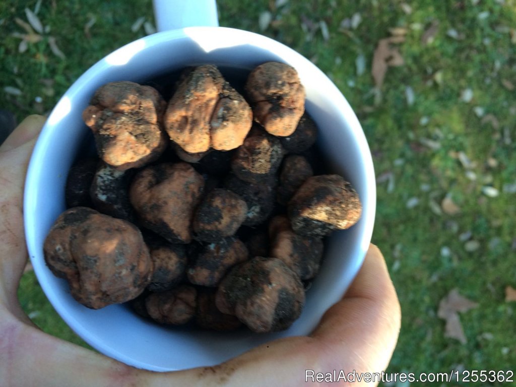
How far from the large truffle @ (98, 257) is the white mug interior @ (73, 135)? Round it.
Around 3 centimetres.

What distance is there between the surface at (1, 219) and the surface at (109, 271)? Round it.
approx 3 centimetres

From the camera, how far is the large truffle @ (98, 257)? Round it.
The camera is 14 centimetres from the large truffle @ (98, 257).

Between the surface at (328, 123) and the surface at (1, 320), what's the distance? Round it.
Approximately 9 centimetres.

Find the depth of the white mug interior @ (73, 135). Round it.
Depth: 15 centimetres.

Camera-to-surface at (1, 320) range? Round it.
15 centimetres or so.

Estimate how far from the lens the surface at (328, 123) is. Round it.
16 centimetres or so.

